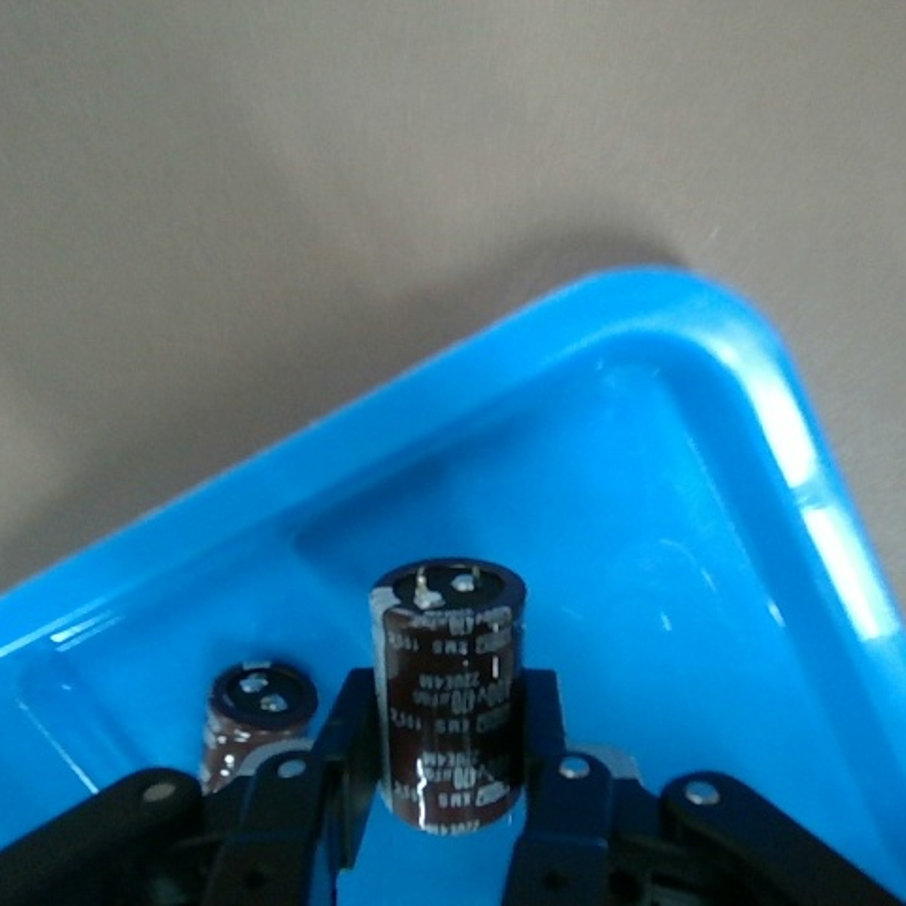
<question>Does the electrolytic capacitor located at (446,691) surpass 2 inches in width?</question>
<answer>no</answer>
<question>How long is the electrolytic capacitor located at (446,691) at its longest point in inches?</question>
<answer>2.1 inches</answer>
